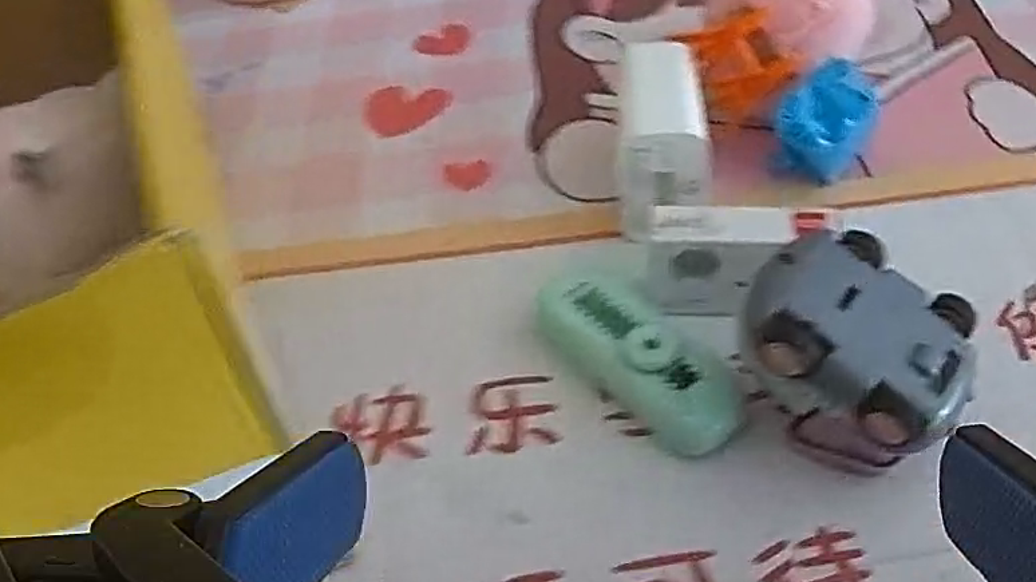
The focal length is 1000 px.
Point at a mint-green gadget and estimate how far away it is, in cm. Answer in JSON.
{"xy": [641, 369], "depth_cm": 26.3}
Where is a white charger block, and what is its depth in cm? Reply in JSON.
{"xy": [661, 135], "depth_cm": 29.5}
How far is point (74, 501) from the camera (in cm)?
17.6
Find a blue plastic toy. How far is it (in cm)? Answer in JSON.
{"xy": [829, 115], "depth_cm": 31.6}
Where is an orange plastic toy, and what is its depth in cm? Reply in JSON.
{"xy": [742, 55], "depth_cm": 32.5}
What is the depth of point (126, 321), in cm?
16.0
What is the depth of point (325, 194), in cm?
34.4
